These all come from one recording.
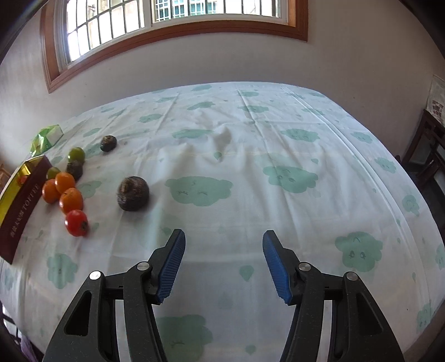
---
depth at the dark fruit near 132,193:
15.8 centimeters
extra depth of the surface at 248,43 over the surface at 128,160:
33.2 centimeters
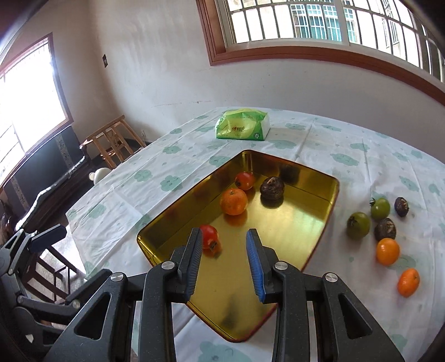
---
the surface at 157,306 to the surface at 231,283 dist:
14.6 centimeters
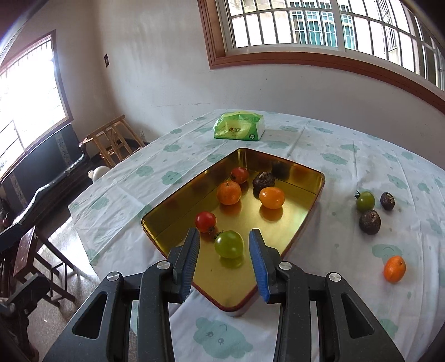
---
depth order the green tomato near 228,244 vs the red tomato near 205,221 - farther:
The red tomato
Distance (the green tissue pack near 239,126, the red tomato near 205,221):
31.3 centimeters
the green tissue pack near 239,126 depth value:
44.9 centimeters
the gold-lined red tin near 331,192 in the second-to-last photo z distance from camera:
21.8 centimeters
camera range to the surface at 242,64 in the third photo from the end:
64.1 centimeters
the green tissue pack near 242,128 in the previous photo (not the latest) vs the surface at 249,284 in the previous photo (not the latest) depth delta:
24.7 centimeters
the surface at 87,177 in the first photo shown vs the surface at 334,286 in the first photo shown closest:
The surface at 334,286 in the first photo shown
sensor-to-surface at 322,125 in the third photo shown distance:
50.3 centimeters
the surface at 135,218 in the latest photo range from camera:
29.0 centimeters
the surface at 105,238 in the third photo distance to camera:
26.0 centimeters
